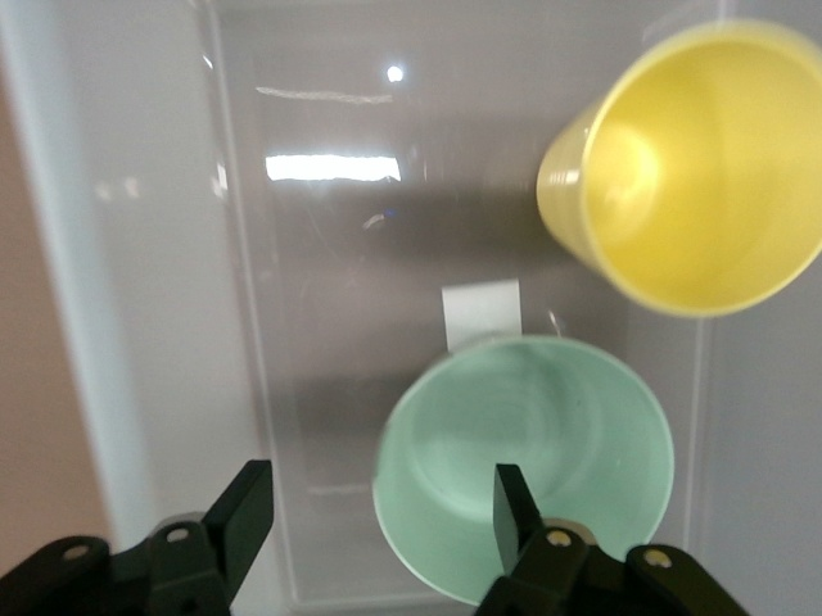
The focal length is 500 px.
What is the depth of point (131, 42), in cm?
19.9
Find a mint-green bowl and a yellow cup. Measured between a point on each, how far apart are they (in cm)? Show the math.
Mint-green bowl: pixel (555, 407), depth: about 24.1 cm
Yellow cup: pixel (681, 186), depth: about 20.3 cm
Gap in the image plane: about 10.6 cm
Depth gap = 24.1 - 20.3 = 3.8 cm
Straight-line distance = sqrt(gap in the image plane^2 + depth gap^2) = sqrt(10.6^2 + 3.8^2) = 11.3 cm
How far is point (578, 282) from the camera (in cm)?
22.9
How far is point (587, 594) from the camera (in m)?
0.102
